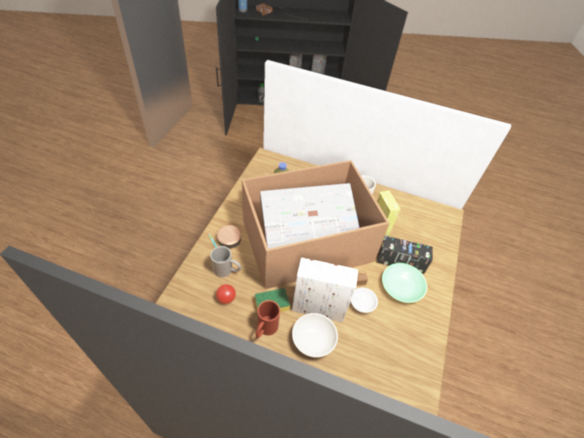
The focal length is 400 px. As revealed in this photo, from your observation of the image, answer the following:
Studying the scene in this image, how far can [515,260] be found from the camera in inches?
94.00

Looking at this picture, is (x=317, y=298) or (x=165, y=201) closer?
(x=317, y=298)

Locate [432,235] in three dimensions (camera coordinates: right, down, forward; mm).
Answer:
(532, 62, 1523)

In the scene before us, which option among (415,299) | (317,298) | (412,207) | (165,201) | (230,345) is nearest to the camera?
(230,345)

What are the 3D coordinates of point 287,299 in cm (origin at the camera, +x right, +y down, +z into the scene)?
(-1.3, 25.4, 126.9)

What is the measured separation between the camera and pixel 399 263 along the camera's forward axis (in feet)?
4.53

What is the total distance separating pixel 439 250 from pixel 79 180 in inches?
86.42

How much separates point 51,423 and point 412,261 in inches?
63.34

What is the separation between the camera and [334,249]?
1.27 m

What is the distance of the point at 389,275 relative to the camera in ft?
4.52

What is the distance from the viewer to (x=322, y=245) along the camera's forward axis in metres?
1.23

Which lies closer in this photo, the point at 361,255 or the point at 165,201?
the point at 361,255

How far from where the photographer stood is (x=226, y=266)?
1.30 m

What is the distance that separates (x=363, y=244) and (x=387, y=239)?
4.98 inches

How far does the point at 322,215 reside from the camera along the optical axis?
4.342 ft

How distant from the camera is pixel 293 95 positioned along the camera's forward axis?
1.60 meters

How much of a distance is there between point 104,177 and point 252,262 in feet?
5.41
